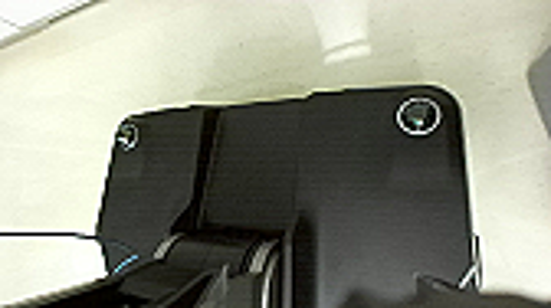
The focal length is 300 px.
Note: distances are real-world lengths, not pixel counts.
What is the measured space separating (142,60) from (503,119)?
1.026 metres

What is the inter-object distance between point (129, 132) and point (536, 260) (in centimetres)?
82.2

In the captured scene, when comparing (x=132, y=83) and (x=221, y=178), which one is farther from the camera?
(x=132, y=83)

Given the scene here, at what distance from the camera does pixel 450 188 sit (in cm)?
38.6

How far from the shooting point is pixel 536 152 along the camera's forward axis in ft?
1.913

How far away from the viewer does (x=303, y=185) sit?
0.441 m

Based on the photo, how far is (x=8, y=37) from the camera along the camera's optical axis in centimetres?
105.9

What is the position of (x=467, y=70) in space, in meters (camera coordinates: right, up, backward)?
(0.427, 0.186, -0.658)

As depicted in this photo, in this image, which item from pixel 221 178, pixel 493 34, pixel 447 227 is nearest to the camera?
pixel 447 227

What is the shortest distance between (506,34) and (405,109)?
1.441 feet

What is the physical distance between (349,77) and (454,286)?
1.762ft

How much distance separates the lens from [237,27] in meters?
0.883

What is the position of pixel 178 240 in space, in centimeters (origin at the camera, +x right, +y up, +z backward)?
(-13.8, -12.5, -42.2)

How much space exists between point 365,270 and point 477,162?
395 millimetres

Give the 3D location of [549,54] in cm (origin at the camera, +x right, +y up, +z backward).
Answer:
(55.8, 20.4, -60.2)

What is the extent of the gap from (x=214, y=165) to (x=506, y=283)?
23.64 inches

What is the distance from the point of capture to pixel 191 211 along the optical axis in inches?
20.25

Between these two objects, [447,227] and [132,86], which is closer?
[447,227]

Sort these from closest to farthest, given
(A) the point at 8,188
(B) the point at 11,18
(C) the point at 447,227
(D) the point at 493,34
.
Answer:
(C) the point at 447,227, (D) the point at 493,34, (B) the point at 11,18, (A) the point at 8,188

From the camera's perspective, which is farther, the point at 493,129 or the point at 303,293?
the point at 493,129

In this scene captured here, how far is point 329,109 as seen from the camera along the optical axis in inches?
18.00

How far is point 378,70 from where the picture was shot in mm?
729

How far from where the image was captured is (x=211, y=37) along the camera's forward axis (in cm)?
90.9
